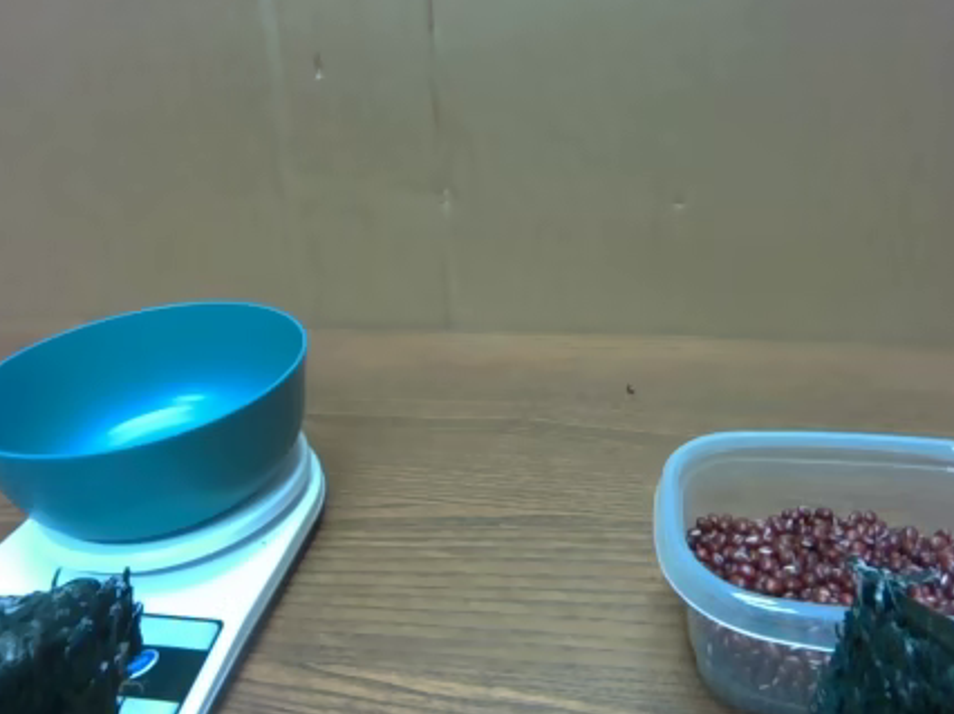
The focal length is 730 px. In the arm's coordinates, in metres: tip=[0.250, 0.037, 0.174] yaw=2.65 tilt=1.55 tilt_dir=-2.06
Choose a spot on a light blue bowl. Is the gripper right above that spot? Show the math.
Light blue bowl: pixel (169, 446)
Spot straight below the gripper: below the image
Error right in the image ≈ -0.141 m
Error up in the image ≈ 0.188 m
Image right, in the arm's axes = (cos(yaw), sin(yaw)) = (cos(2.65), sin(2.65)) = (-0.882, 0.472)
Image up, in the arm's axes = (-sin(yaw), cos(yaw)) = (-0.472, -0.882)
Move = error right · image right + error up · image up = -0.141 · (-0.882, 0.472) + 0.188 · (-0.472, -0.882) = (0.036, -0.232) m
New position = tip + move = (0.250, 0.037) + (0.036, -0.232) = (0.286, -0.195) m
Length of the move = √(0.036² + (-0.232)²) = 0.235 m
Lined up (within 0.02 m)? 0.235 ≥ 0.02, so no
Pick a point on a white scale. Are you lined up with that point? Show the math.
White scale: pixel (209, 571)
Spot straight below the gripper: below the image
Error right in the image ≈ -0.143 m
Error up in the image ≈ 0.192 m
Image right, in the arm's axes = (cos(yaw), sin(yaw)) = (cos(2.65), sin(2.65)) = (-0.882, 0.472)
Image up, in the arm's axes = (-sin(yaw), cos(yaw)) = (-0.472, -0.882)
Move = error right · image right + error up · image up = -0.143 · (-0.882, 0.472) + 0.192 · (-0.472, -0.882) = (0.036, -0.237) m
New position = tip + move = (0.250, 0.037) + (0.036, -0.237) = (0.286, -0.200) m
Length of the move = √(0.036² + (-0.237)²) = 0.240 m
Lined up (within 0.02 m)? 0.240 ≥ 0.02, so no
